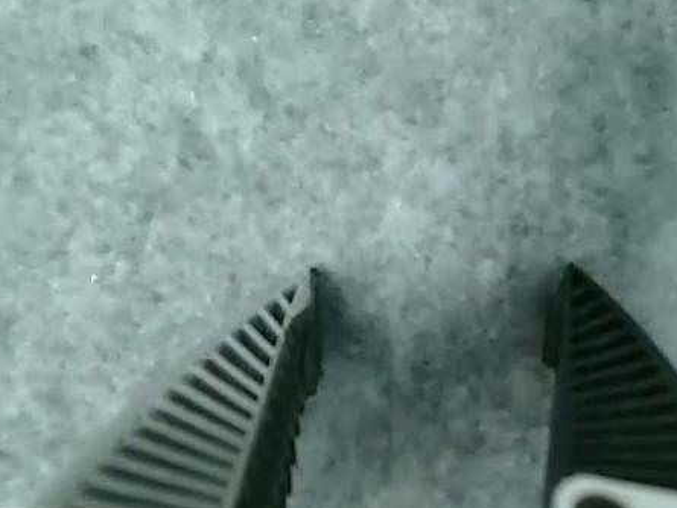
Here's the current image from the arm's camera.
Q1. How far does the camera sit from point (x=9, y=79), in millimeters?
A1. 121 mm

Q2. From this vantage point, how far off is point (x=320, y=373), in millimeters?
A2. 131 mm

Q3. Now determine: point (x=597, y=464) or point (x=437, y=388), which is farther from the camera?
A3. point (x=437, y=388)

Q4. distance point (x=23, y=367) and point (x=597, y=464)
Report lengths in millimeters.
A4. 103 mm

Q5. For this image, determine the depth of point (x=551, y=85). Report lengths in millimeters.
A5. 121 mm

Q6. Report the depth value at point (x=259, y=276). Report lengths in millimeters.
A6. 130 mm

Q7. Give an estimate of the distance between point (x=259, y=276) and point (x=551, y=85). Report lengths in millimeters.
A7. 64 mm

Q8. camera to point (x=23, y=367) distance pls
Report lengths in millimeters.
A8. 134 mm

